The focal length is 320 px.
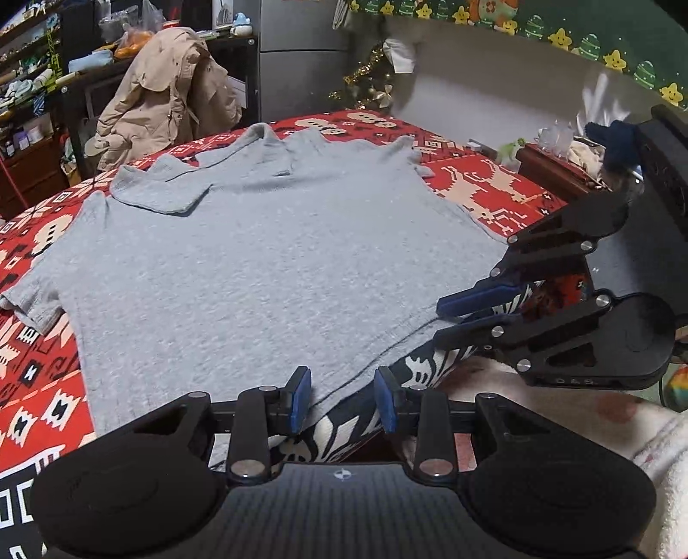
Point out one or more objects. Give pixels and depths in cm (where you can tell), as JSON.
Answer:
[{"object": "red patterned blanket", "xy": [39, 387]}, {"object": "grey polo shirt", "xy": [258, 267], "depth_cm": 25.6}, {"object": "wooden stand", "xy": [555, 172], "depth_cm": 59.4}, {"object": "beige jacket", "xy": [168, 90], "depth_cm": 72.8}]

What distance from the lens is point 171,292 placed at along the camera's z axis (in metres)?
0.230

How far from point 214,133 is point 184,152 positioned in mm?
748

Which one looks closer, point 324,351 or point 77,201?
point 324,351

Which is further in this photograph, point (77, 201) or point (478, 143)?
point (478, 143)

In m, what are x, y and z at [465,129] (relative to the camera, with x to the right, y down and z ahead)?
(0.522, -0.731, 1.157)

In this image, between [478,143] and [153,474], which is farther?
[478,143]

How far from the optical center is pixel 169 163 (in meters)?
0.388

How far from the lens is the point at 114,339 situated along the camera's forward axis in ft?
0.630

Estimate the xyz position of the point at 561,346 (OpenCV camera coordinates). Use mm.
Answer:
(107, 23, 129)

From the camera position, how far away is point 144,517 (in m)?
0.036

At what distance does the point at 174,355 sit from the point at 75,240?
0.236 m

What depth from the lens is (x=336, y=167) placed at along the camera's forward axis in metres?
0.396

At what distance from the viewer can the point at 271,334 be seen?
0.210 m

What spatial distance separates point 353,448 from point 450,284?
0.150 meters

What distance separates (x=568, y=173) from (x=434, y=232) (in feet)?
1.889

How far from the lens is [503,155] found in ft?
3.354

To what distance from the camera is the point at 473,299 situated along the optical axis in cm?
20.1
